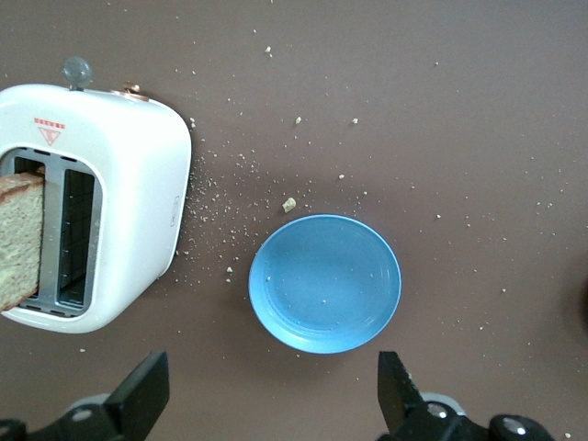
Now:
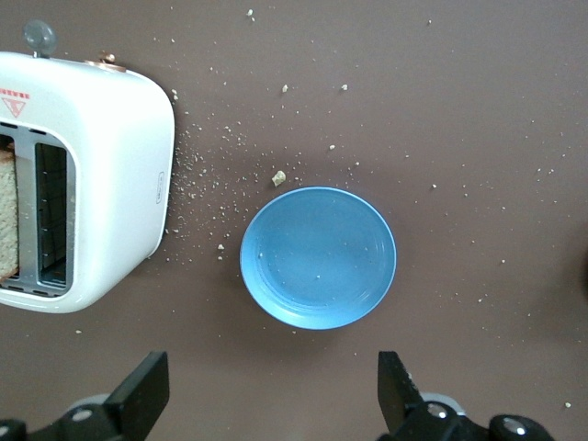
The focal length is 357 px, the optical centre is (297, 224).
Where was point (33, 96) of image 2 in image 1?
[68, 127]
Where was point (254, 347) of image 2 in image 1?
[258, 370]
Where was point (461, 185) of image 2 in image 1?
[464, 216]
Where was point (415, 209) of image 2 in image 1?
[420, 237]
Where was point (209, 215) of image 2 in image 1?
[220, 238]
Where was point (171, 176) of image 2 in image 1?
[185, 200]
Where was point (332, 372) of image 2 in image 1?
[334, 397]
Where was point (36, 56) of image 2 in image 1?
[71, 89]
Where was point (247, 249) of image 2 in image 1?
[256, 272]
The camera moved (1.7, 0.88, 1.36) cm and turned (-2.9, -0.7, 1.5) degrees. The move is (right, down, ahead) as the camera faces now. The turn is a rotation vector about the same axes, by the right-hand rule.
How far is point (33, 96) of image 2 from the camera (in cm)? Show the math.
Match in image 1: (68, 127)
Lens distortion: small
Without the rotation = (68, 127) rotated by (2.9, 0.7, -1.5) degrees = (68, 114)
Parallax in x = 68 − 33 = 35 px
Pixels from centre = 68 − 297 = -229 px
Depth = (focal length × move right − pixels from centre × move ahead) / parallax = (357 × 1.7 − (-229) × 1.36) / 35 = (606.9 − (-311.44)) / 35 = 918.34 / 35 = 26.2 cm
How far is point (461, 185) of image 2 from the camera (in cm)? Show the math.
Match in image 1: (464, 216)
Lens distortion: small
Without the rotation = (464, 216) rotated by (2.9, 0.7, -1.5) degrees = (469, 193)
Parallax in x = 469 − 461 = 8 px, too small to triangulate
Depth by eye ≈ 43.8 cm
